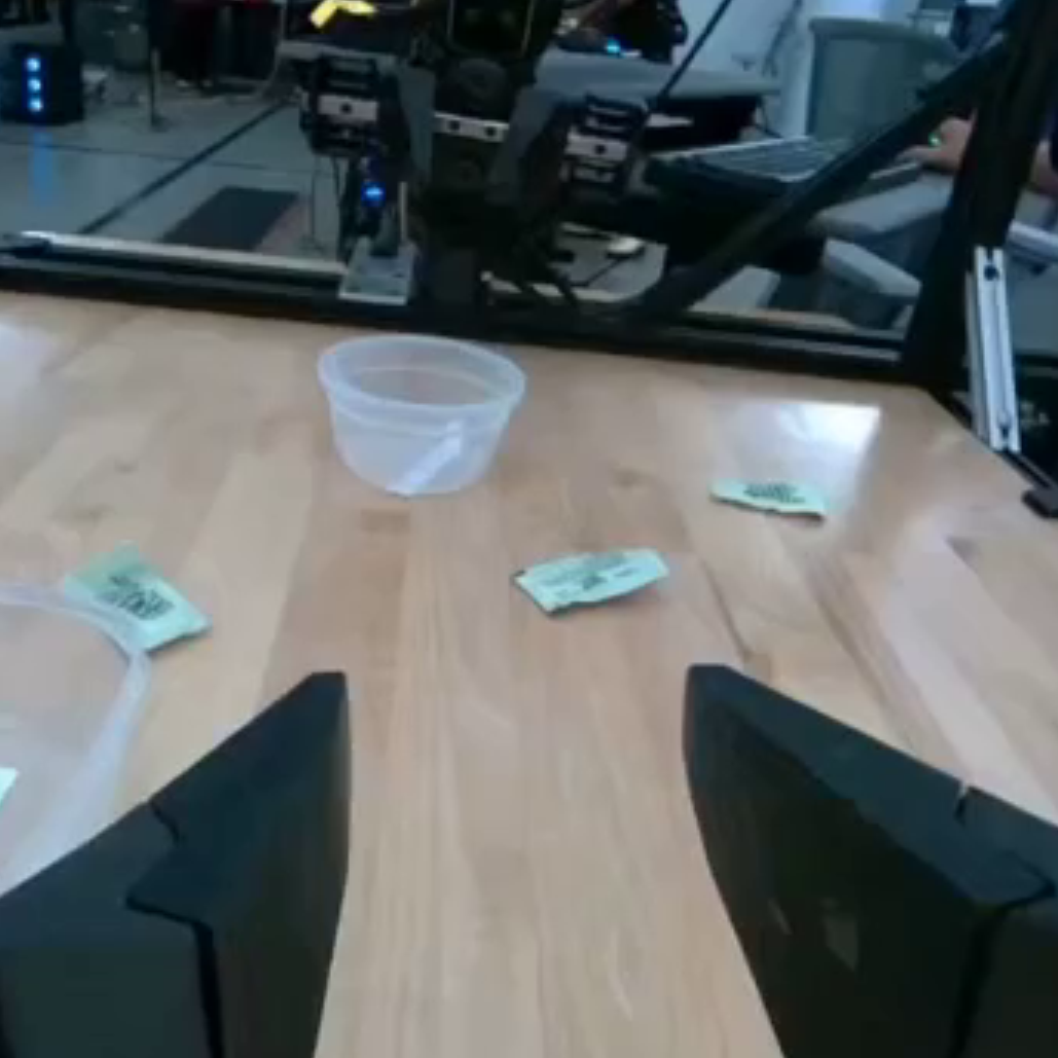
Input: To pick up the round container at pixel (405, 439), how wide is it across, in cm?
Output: 8.9 centimetres
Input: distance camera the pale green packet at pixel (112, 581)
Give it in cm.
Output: 41.9 centimetres
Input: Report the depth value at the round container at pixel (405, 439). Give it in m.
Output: 0.501 metres
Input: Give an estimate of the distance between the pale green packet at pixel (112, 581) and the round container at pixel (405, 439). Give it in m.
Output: 0.161 metres
